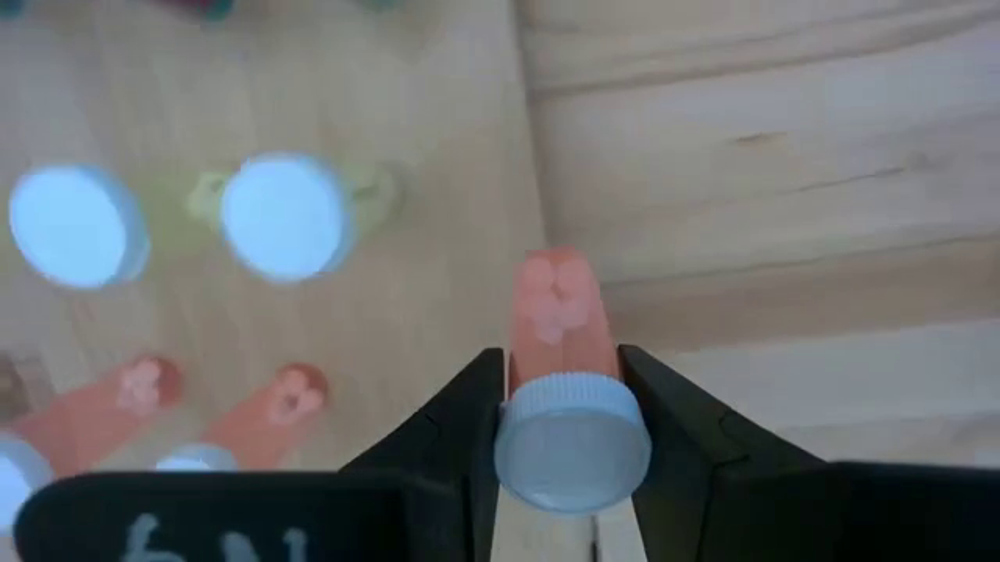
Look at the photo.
- Width across the round white cap at (x=286, y=203), please.
A: 4.5 cm
B: 2.6 cm
- B
- What's the as-the-crow-flies distance from the round white cap at (x=286, y=203) to the small bottle at (x=574, y=445)?
A: 11.7 cm
B: 7.4 cm
- B
- i need the depth for the round white cap at (x=286, y=203)
A: 6.4 cm
B: 27.2 cm
C: 10.4 cm
D: 16.8 cm
- C
